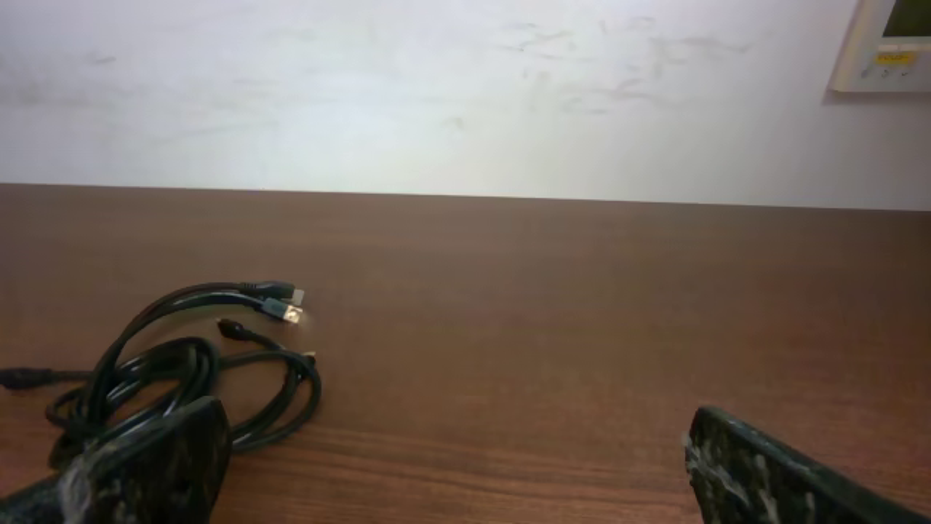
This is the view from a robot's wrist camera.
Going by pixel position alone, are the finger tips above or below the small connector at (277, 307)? below
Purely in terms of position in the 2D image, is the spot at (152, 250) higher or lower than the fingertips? higher
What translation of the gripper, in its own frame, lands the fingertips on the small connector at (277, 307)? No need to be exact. left: 155 mm, down: 127 mm and forward: 267 mm
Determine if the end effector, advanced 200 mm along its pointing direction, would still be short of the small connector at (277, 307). yes
